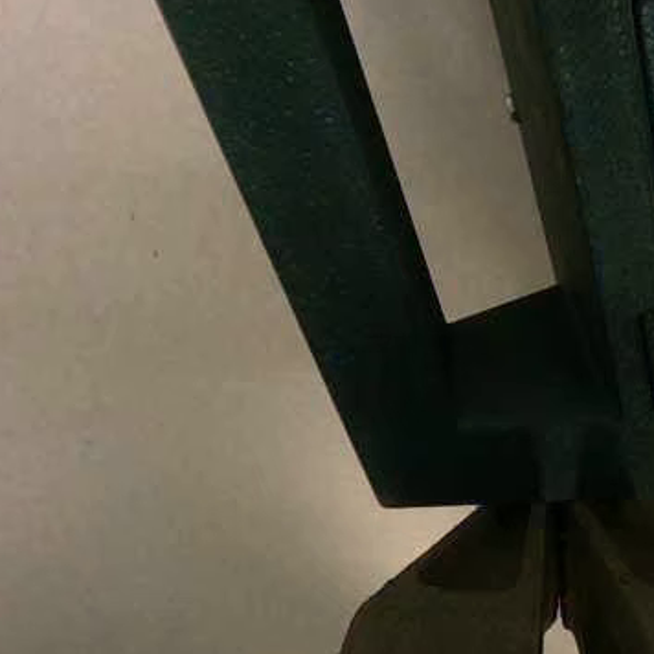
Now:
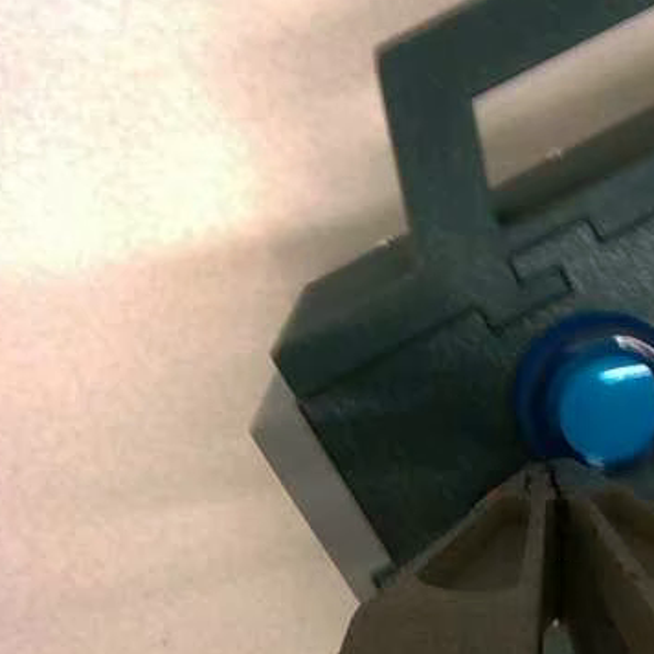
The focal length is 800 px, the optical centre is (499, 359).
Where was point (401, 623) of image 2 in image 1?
on the gripper
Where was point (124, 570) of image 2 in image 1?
out of view
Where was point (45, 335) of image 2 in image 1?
out of view
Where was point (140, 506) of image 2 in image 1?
out of view
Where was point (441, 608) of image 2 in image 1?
on the gripper
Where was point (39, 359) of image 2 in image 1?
out of view
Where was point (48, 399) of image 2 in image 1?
out of view
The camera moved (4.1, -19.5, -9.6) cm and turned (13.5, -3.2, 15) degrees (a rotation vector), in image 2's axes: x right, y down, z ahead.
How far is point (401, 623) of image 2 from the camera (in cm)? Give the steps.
In image 1: it moves with the camera, so can't triangulate
Estimated depth ≈ 8.0 cm
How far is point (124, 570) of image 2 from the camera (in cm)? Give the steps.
In image 1: out of view, so can't triangulate
Estimated depth ≈ 23.5 cm
